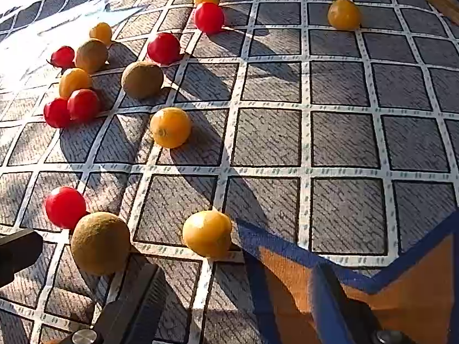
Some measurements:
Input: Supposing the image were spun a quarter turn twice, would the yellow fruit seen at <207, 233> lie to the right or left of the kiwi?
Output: left
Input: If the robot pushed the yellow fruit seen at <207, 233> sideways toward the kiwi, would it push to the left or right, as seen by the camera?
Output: left
